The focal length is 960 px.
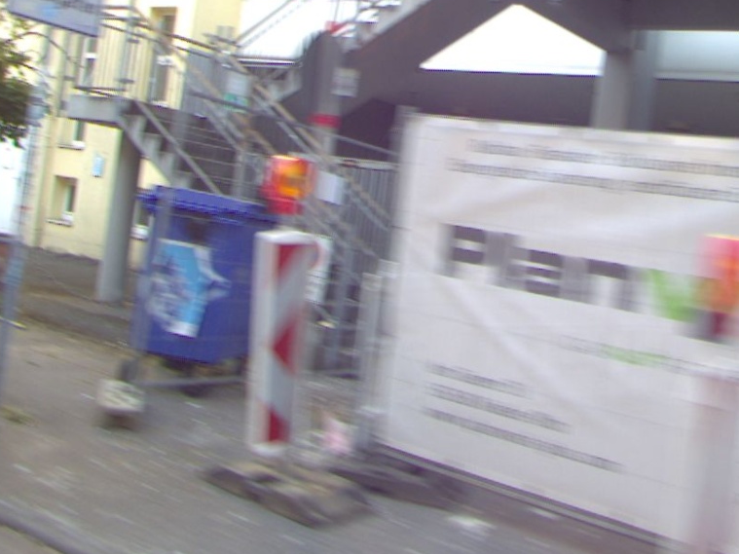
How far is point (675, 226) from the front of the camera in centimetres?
414

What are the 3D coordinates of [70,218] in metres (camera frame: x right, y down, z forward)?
(-5.04, -0.99, 17.25)

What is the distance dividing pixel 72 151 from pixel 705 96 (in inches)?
413

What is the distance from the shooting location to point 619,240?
431 centimetres

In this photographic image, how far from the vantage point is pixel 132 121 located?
10.7 meters

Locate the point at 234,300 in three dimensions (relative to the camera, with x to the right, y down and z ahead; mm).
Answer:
(-911, 149, 6872)

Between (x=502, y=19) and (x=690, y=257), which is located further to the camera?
(x=502, y=19)

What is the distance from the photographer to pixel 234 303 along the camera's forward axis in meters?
6.85

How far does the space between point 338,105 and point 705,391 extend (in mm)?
2231

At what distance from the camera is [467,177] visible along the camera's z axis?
489 centimetres

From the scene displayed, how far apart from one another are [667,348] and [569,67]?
853cm

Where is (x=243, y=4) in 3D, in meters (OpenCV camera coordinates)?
(-2.00, -4.29, 15.85)

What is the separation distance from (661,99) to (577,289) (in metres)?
9.70

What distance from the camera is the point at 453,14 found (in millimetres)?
10369

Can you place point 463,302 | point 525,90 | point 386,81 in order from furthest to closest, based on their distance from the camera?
point 525,90, point 386,81, point 463,302

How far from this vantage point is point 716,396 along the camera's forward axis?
13.3 feet

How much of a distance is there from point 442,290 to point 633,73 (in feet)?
22.2

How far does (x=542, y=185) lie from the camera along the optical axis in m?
4.61

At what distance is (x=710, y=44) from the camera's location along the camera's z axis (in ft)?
35.8

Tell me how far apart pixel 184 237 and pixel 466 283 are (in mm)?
2511

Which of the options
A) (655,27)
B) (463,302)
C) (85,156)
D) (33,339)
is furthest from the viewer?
(85,156)

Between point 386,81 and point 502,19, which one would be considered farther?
point 502,19

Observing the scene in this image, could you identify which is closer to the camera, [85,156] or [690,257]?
[690,257]
